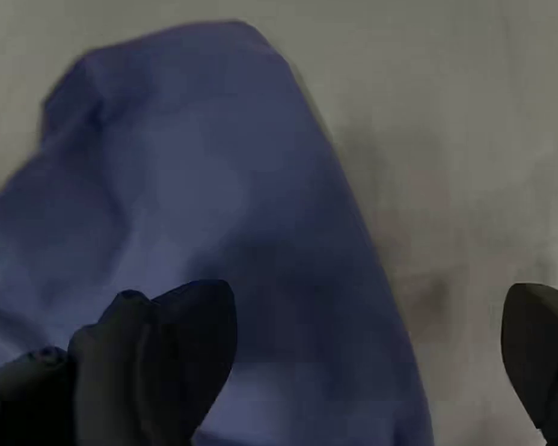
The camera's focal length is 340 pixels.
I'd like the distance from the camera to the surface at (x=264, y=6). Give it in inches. 7.7 in
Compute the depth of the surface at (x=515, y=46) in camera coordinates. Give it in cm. 14.6 cm
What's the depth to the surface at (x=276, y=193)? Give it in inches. 5.5 in
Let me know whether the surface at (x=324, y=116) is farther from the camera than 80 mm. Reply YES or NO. YES
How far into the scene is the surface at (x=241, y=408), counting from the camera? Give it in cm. 11.9 cm
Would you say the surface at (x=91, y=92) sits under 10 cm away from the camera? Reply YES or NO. NO
